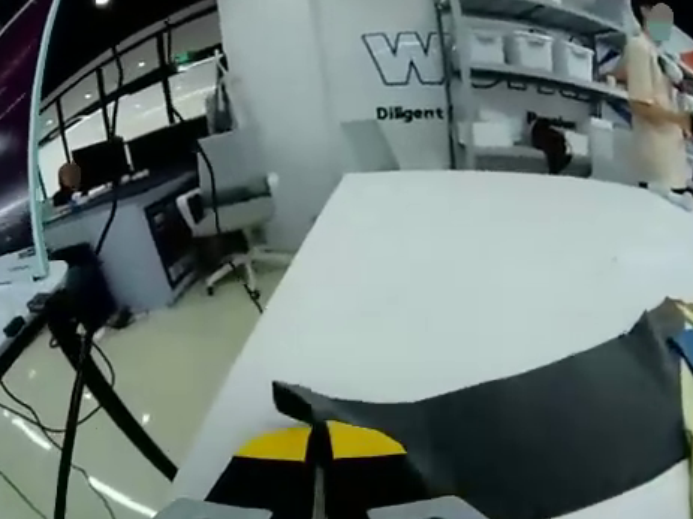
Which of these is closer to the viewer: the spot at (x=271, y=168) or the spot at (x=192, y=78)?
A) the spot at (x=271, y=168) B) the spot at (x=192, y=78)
A
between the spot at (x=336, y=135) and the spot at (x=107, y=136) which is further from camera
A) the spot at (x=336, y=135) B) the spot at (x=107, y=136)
B
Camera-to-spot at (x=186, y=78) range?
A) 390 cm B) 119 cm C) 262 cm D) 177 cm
C
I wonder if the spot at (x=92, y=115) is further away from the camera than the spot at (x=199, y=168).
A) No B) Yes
B
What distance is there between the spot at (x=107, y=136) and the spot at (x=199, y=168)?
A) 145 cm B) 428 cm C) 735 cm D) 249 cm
D
